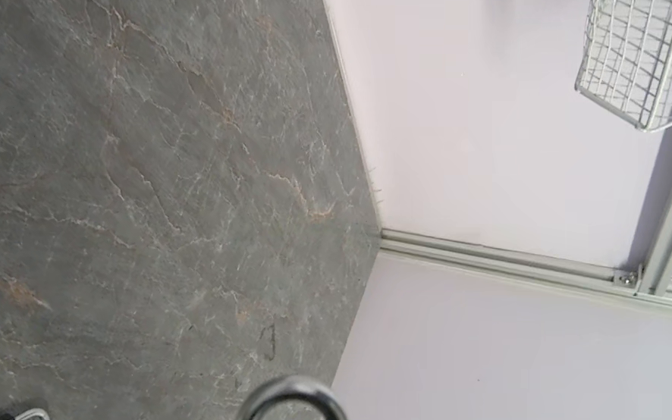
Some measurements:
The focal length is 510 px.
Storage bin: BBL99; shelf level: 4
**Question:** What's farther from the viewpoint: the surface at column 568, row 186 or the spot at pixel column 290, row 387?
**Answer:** The surface at column 568, row 186

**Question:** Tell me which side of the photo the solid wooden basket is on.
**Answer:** The right, but it's wire, not solid wood.

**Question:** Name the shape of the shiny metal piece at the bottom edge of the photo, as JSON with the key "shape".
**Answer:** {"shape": "curved arch"}

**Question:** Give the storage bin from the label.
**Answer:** BBL99

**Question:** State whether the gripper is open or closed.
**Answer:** Can't tell; its jaws aren't clearly visible.

